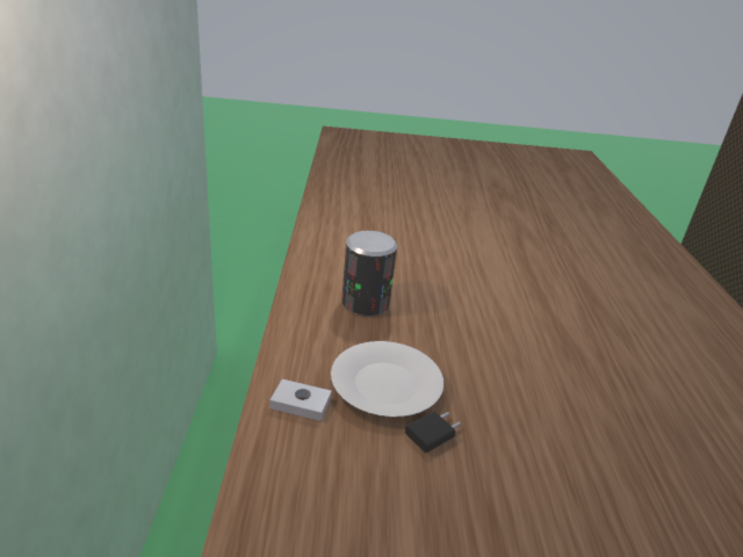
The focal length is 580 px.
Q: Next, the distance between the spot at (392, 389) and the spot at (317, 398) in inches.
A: 4
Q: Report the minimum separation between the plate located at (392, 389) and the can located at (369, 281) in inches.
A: 3
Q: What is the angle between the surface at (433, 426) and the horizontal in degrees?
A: 0
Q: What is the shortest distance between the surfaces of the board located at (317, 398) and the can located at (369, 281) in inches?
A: 7
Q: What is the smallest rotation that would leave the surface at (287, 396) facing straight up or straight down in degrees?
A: 0
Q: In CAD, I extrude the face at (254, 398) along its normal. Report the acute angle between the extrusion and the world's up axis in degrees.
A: 0
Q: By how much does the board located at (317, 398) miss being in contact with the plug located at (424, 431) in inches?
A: 4
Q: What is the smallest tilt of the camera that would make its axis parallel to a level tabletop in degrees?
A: 31
